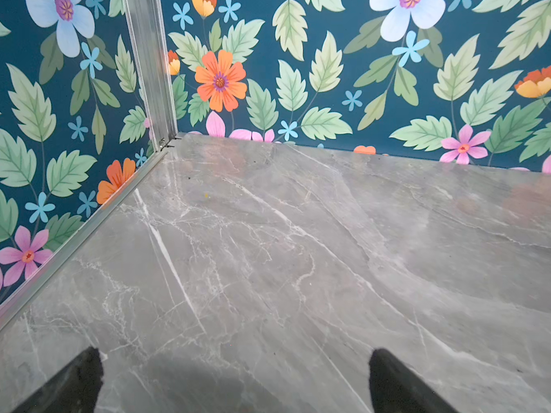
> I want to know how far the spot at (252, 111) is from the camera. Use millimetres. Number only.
451
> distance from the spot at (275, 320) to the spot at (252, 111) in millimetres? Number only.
335
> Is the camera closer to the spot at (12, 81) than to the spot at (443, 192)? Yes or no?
Yes
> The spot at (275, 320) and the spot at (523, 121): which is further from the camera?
spot at (523, 121)
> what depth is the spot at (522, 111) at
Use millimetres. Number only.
408
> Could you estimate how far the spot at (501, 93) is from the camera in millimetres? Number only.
399
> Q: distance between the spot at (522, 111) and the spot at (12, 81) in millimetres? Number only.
595
